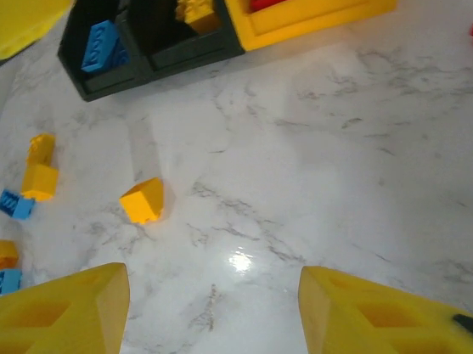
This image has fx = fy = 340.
Prompt: If the gripper shifted slightly left, as seen from its camera, would its distance to the yellow cube @ <39, 183> become smaller or larger?
Response: smaller

Prompt: Supposing the image were spun a quarter turn twice, would the yellow lego @ <141, 201> lie to the left or right of the yellow cube @ <39, 183>?
Response: left

Prompt: Suppose the blue brick @ <102, 40> gets flicked horizontally so it crosses the whole picture before leaving. Does it go left or right?
Response: right

Prompt: In a mirror-image copy of this photo, is the yellow lego @ <141, 201> to the right or left of the blue lego @ <5, 282>?
Response: left

Prompt: If motion from the blue lego @ <5, 282>'s position to the blue brick @ <102, 40>'s position continued one more equal step, would it end up to the right or left of the blue brick @ <102, 40>?
Response: right

